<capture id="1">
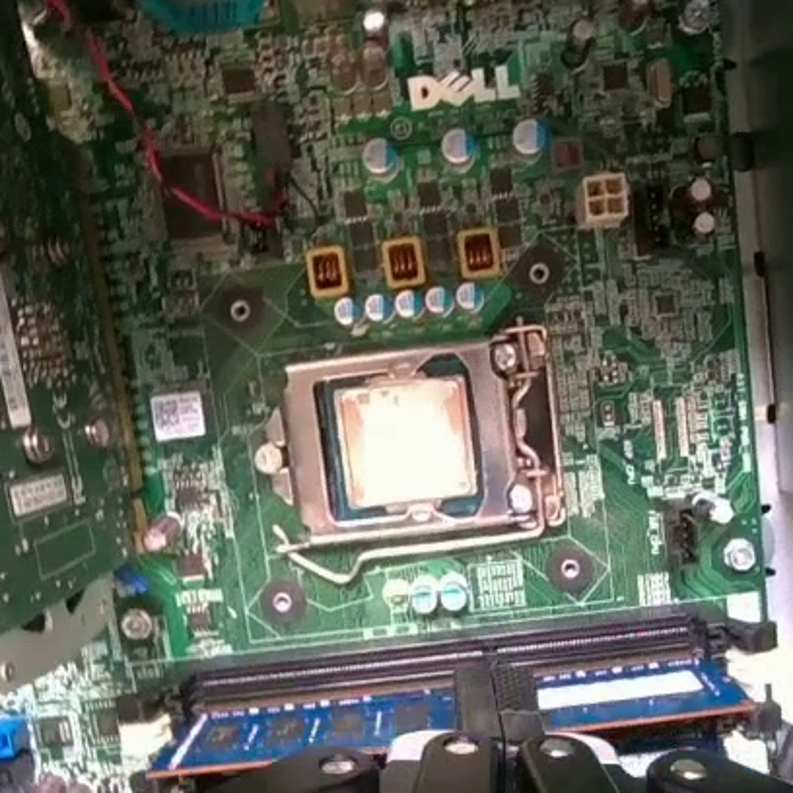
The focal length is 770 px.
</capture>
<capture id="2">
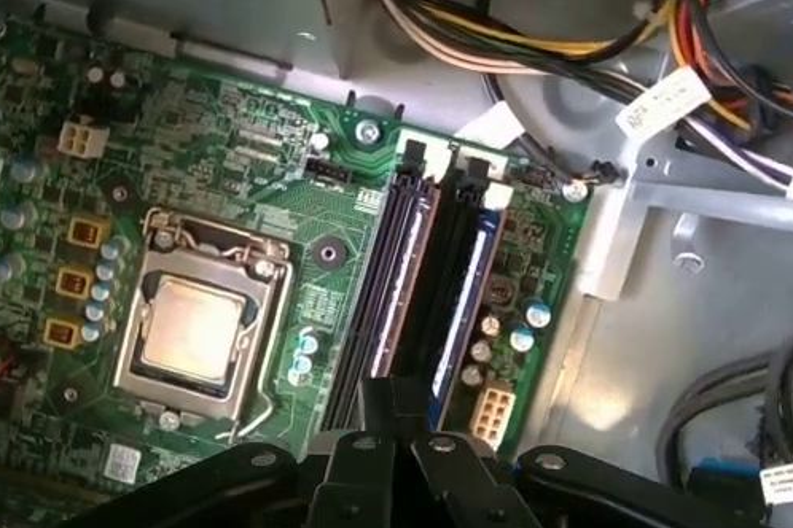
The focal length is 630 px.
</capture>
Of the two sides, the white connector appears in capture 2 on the left.
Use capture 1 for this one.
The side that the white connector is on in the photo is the right.
